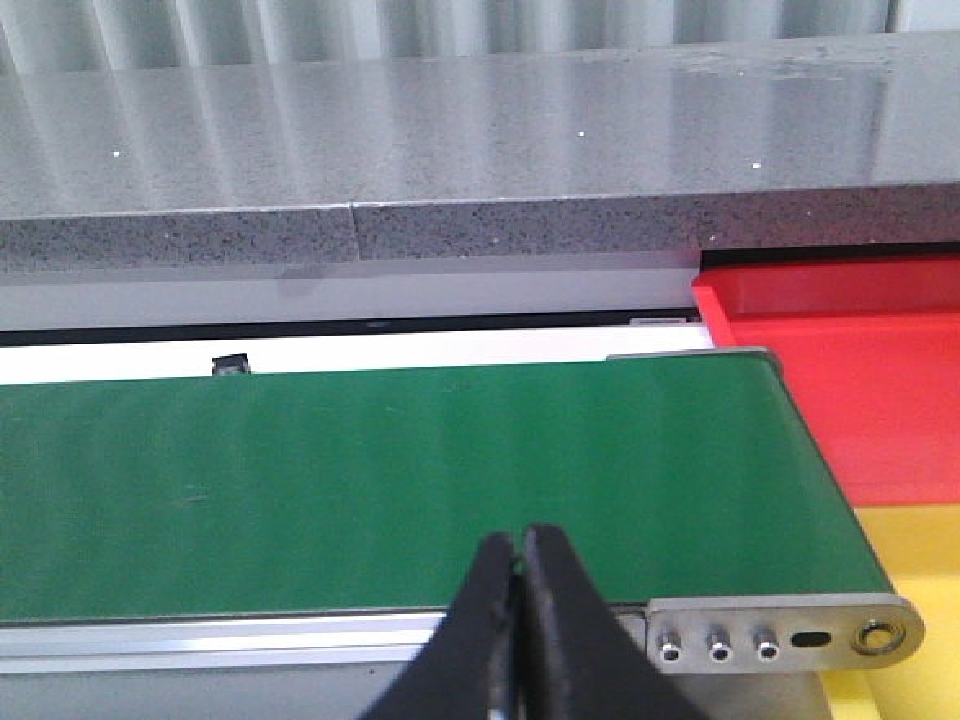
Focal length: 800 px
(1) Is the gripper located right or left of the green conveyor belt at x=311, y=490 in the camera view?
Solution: right
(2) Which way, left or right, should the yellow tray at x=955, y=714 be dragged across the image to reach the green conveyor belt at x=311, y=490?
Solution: left
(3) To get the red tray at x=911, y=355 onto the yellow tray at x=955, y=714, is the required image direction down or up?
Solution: down
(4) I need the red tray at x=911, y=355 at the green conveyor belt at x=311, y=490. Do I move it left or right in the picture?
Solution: left
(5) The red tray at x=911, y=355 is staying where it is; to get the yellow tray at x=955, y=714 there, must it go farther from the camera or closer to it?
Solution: farther
